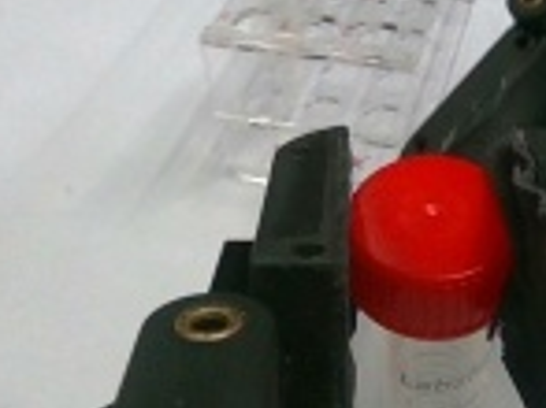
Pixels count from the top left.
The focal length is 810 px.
- How much greater is the camera distance to the spot at pixel (46, 12) than to the spot at pixel (254, 179)? In millimetres, please. Number only.
= 106
- From the spot at pixel (254, 179), how far is the spot at pixel (280, 83)? In millimetres, please. Number only.
= 47
- Which one is closer to the lens, the spot at pixel (280, 83) or the spot at pixel (53, 35), in this image?
= spot at pixel (280, 83)
- Relative to the camera, is the spot at pixel (206, 391) nearer than the spot at pixel (117, 213)? Write 1 for yes and 0 for no.
= 1
- what is distance of the spot at pixel (20, 276) to the camera
In millimetres, please. Number only.
= 322
- If you stretched a string from the spot at pixel (46, 12) straight to the spot at pixel (117, 213), how long would it be? In millimetres, please. Number only.
= 164
- So how far is the spot at pixel (20, 276) from the spot at pixel (53, 35)? In millimetres, please. Number only.
= 161
